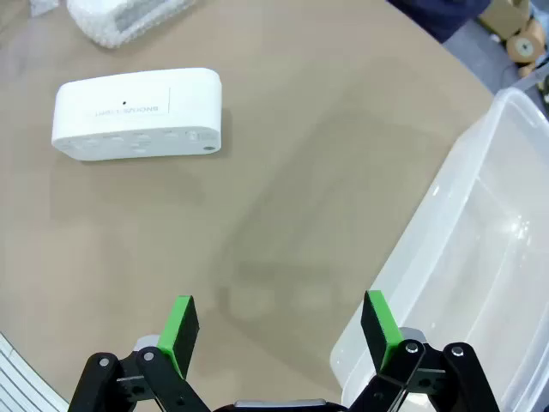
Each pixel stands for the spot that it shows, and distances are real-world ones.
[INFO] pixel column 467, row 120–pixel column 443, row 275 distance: 193mm.
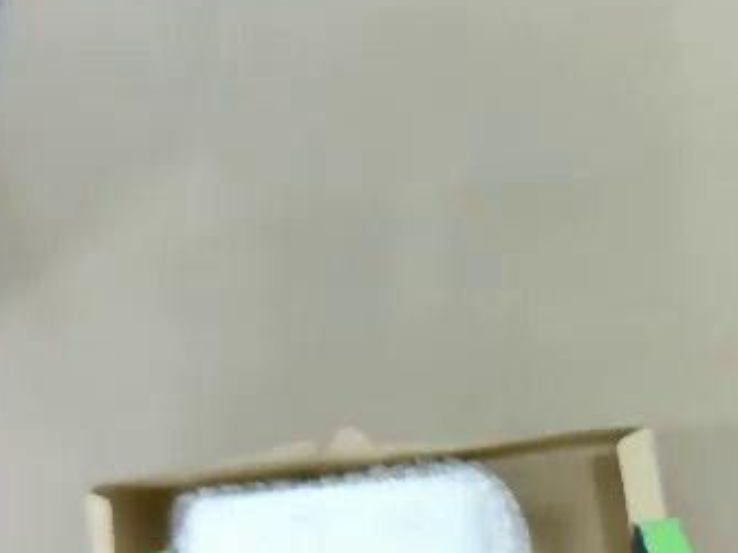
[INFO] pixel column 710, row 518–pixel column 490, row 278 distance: 164mm.
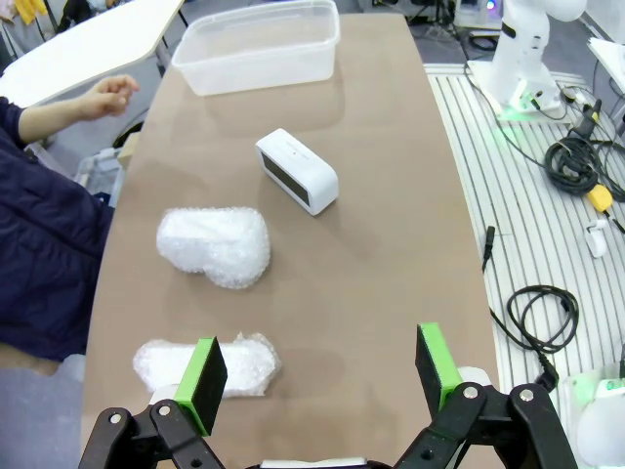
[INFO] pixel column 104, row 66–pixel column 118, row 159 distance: 831mm.
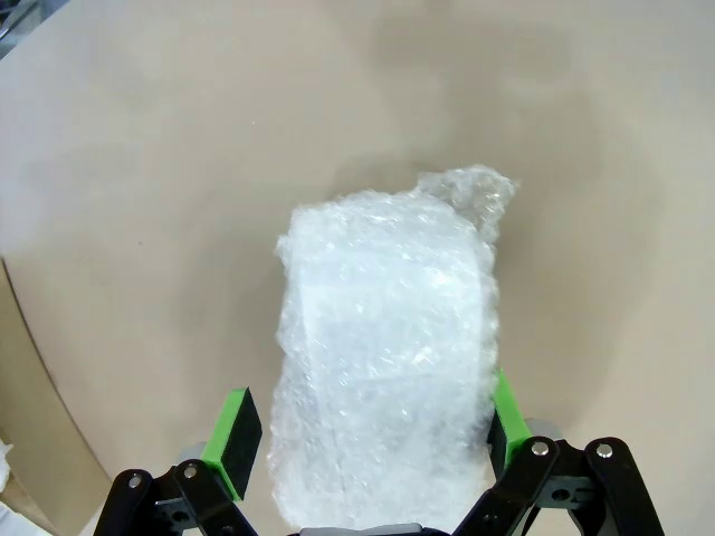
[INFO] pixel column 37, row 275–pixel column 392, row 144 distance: 262mm.
